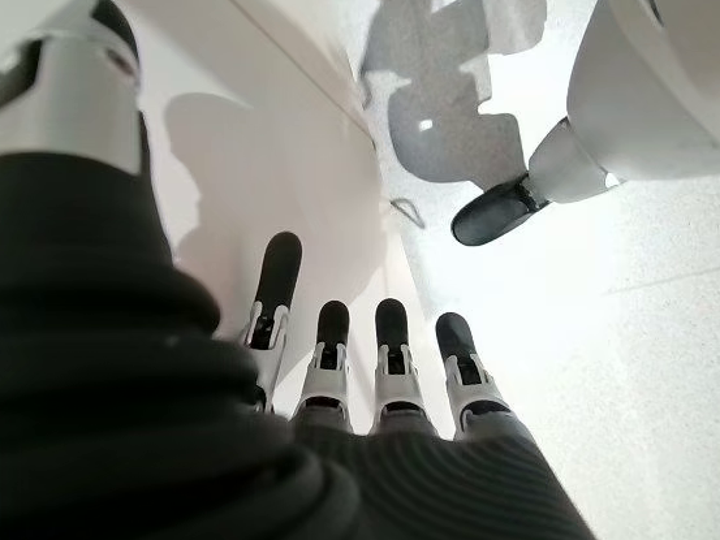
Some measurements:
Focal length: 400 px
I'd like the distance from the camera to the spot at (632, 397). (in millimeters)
About 592 millimeters from the camera.
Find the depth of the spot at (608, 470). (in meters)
Looks like 0.603 meters.
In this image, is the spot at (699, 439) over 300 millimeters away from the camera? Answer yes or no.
Yes
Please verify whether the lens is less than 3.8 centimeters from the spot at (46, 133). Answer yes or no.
No
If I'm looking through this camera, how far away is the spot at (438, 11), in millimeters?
I'd estimate 572 millimeters.
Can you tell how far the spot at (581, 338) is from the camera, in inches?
Looks like 23.4 inches.
